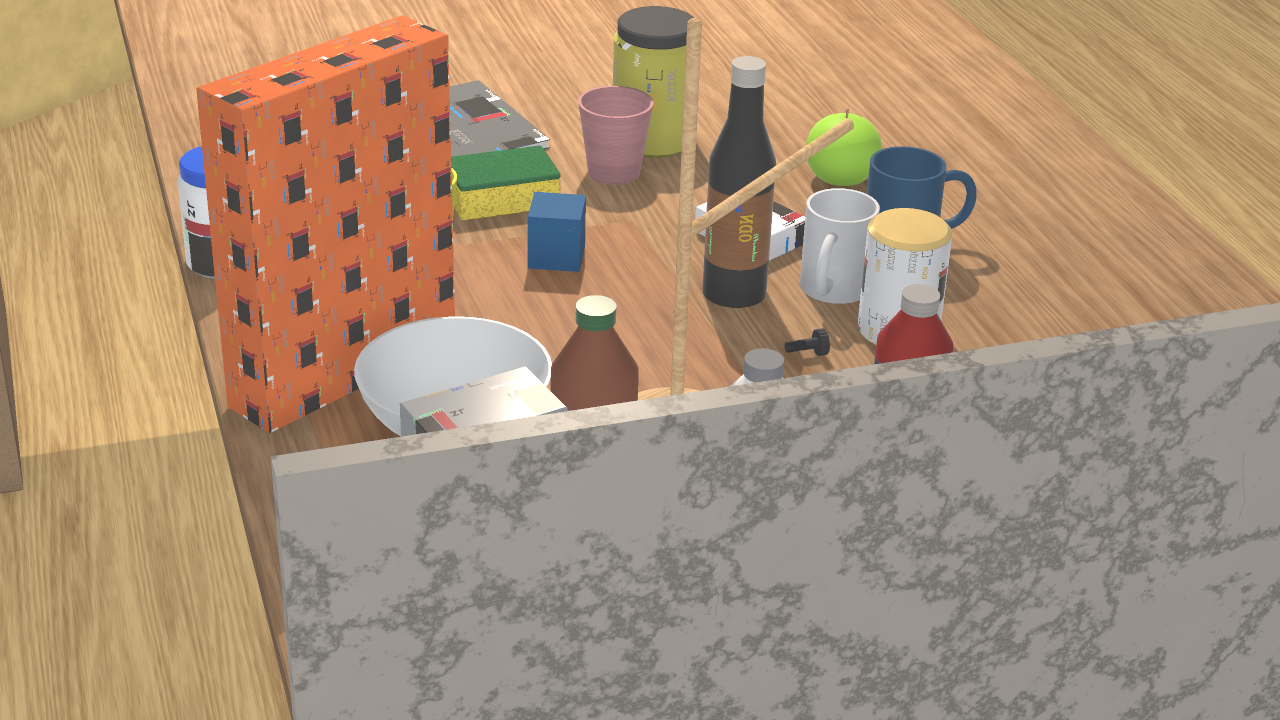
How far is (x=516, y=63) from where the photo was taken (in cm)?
227.2

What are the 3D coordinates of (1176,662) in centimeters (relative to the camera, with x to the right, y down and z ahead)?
(39.5, 22.2, 145.5)

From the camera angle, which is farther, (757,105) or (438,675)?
(757,105)

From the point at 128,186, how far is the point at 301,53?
2511 mm

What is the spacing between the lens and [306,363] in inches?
64.14

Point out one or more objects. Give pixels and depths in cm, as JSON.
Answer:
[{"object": "mug", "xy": [835, 244], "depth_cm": 180.4}, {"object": "can", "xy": [901, 263], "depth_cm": 171.7}]

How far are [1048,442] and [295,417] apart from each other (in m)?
0.65

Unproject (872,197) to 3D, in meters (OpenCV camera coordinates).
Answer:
(0.215, -0.151, 1.834)

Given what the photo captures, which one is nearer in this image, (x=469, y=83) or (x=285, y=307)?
(x=285, y=307)

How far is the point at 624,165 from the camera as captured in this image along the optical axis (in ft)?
6.60

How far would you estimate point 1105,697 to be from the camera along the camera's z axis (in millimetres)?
1451

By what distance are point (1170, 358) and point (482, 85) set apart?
1.08 m

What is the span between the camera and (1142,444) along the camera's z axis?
4.348 feet

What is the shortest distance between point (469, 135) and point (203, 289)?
385 mm

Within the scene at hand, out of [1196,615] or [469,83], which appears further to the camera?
[469,83]

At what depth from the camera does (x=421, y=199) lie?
65.16 inches

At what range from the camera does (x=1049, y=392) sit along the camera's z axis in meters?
1.27

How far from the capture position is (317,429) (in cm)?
163.7
